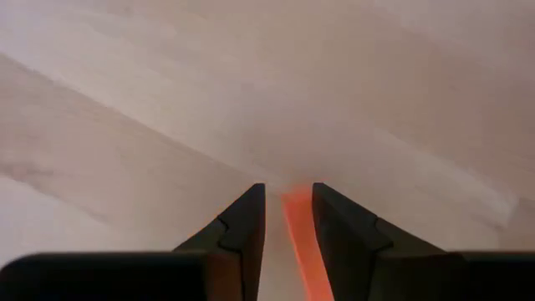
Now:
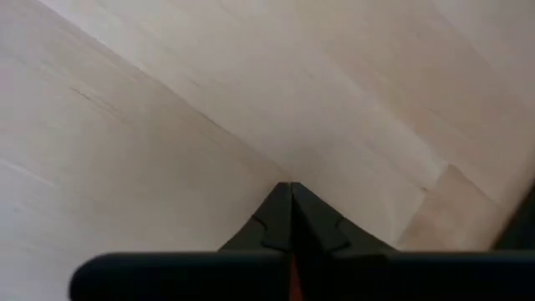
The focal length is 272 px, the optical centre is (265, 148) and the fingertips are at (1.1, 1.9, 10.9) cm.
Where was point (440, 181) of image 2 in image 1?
[513, 218]
